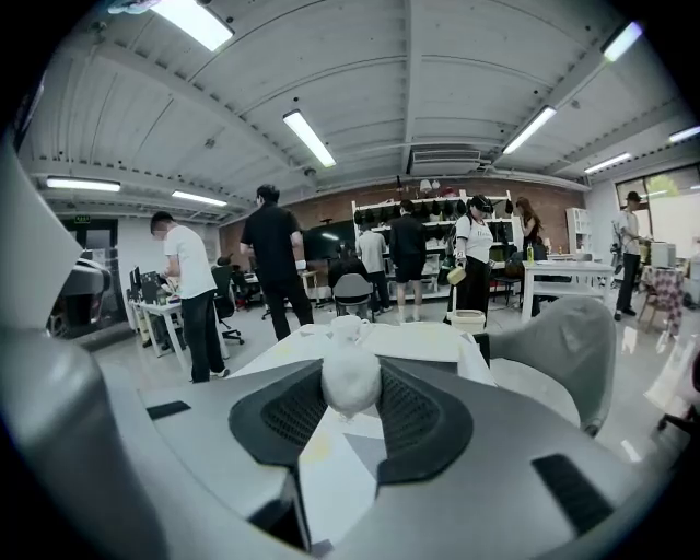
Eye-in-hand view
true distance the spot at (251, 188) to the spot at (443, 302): 4.77 meters.
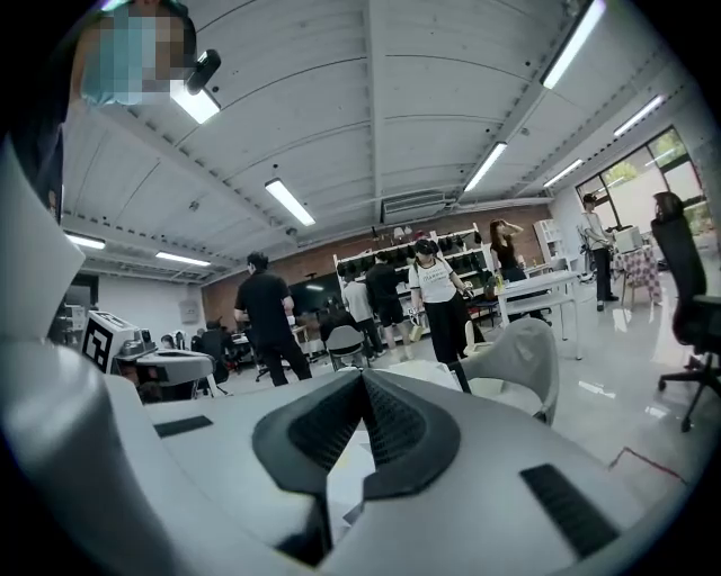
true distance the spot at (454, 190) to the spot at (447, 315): 3.19 meters.
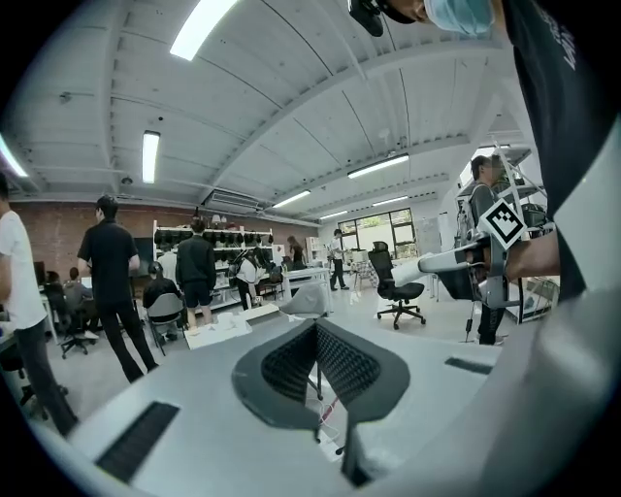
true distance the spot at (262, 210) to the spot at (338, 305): 3.61 meters.
